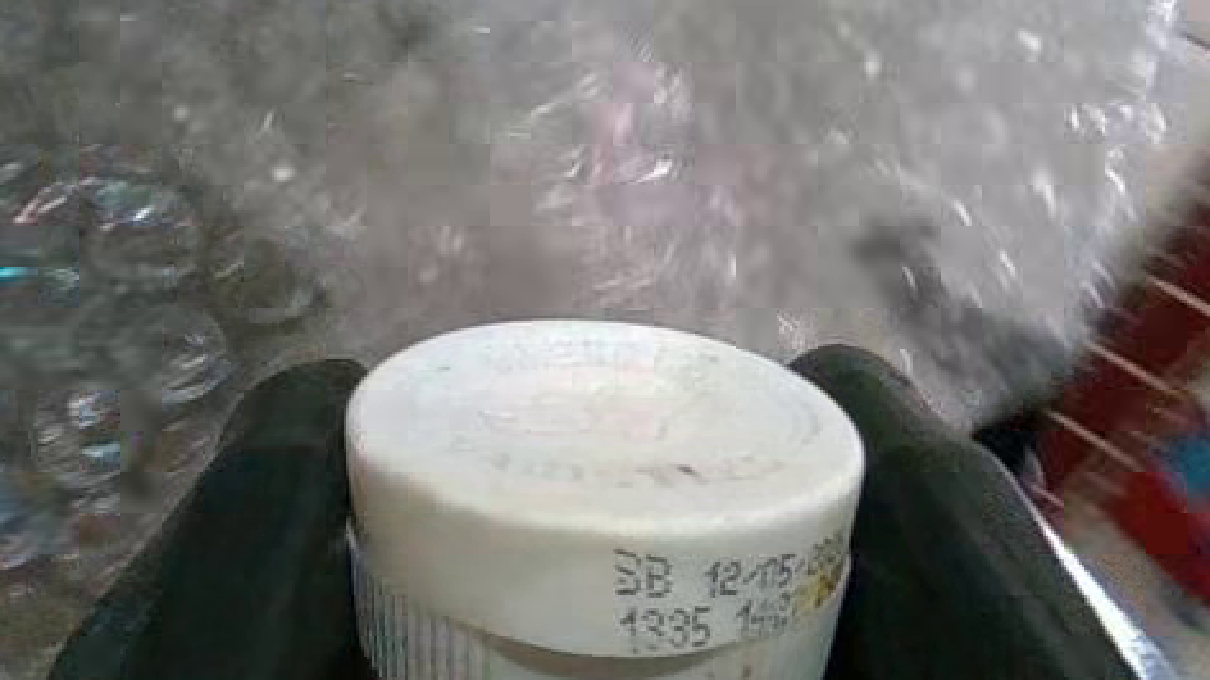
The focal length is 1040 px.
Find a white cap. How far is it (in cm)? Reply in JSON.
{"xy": [606, 509], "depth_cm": 6.0}
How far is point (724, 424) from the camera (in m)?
0.072
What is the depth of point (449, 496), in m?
0.061
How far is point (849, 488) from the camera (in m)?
0.066
